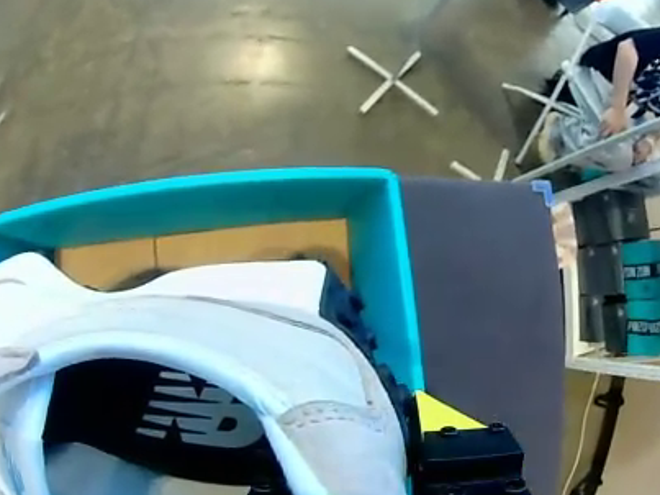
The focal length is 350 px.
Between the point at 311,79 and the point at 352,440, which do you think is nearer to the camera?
the point at 352,440

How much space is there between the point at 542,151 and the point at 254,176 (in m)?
1.52

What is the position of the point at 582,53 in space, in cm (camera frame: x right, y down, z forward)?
(100.6, -85.9, 99.4)

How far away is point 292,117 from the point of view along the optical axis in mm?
1215

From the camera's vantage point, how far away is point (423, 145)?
4.252 ft

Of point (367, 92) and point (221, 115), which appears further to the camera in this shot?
point (367, 92)

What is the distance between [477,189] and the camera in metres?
0.43

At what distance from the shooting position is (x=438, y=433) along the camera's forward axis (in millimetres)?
82

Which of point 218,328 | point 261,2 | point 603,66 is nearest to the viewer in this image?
point 218,328

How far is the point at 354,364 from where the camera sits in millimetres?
86

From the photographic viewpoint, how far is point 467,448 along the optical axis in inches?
2.85

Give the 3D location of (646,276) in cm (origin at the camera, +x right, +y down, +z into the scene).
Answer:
(114.3, 8.9, 86.6)

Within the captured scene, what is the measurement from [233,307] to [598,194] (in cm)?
151.8

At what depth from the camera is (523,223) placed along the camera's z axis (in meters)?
0.43

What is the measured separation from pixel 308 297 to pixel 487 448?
73 millimetres

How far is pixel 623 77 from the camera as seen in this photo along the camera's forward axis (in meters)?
0.75

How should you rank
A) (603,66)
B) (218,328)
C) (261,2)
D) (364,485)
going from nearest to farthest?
1. (364,485)
2. (218,328)
3. (603,66)
4. (261,2)

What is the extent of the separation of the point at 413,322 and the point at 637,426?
73.65 inches

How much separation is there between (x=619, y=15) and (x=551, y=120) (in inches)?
24.35

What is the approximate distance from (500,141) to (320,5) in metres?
1.07

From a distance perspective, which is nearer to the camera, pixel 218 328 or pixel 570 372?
pixel 218 328

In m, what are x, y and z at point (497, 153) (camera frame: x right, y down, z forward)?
(0.727, -0.433, 1.368)

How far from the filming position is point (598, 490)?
1.11 m
